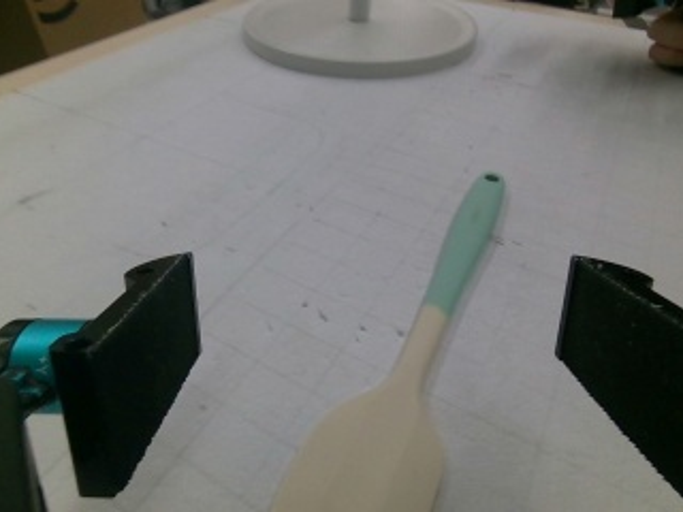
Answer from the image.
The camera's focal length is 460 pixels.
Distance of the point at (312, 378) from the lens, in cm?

Roughly 16.1 cm from the viewpoint.

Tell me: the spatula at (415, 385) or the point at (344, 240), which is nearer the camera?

The closer one is the spatula at (415, 385).

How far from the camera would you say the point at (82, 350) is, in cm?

6.4 cm, roughly.

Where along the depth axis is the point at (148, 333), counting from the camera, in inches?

Approximately 3.1 in.

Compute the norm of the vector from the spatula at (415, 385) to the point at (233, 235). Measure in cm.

Around 10.7 cm.

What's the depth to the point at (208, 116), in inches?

Its depth is about 11.8 in.

